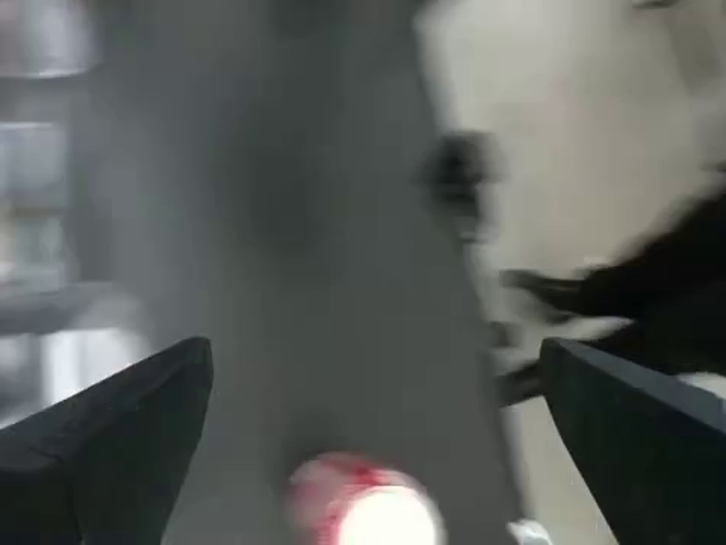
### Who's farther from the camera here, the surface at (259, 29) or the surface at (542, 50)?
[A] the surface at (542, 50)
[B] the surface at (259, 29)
[A]

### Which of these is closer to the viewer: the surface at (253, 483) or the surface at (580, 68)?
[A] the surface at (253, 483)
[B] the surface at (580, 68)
[A]

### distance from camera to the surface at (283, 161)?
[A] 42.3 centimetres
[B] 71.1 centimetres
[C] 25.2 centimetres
[A]

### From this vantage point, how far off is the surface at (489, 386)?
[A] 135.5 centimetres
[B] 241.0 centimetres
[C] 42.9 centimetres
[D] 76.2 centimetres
[C]

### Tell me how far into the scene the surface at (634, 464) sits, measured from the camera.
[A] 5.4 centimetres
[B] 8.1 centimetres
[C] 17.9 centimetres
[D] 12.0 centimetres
[B]

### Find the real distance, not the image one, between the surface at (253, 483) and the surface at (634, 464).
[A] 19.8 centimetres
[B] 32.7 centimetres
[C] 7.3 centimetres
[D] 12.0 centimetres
[B]

